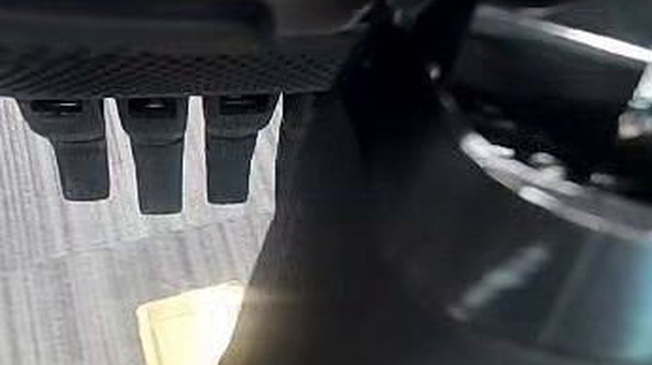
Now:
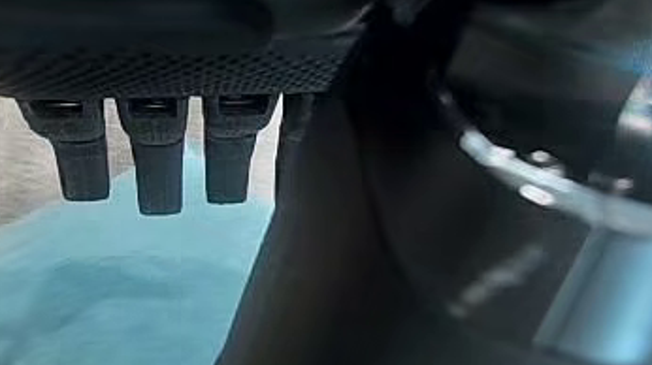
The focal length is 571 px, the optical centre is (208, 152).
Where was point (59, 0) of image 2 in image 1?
on the gripper
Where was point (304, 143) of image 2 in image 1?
on the gripper
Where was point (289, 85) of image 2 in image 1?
on the gripper
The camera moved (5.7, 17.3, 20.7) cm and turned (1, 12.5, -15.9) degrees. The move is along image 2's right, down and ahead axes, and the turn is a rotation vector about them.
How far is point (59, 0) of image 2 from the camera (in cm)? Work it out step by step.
Same point in image 1: it moves with the camera, so can't triangulate
Depth ≈ 6.5 cm
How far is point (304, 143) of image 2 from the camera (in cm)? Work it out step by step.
Same point in image 1: it moves with the camera, so can't triangulate
Depth ≈ 7.8 cm
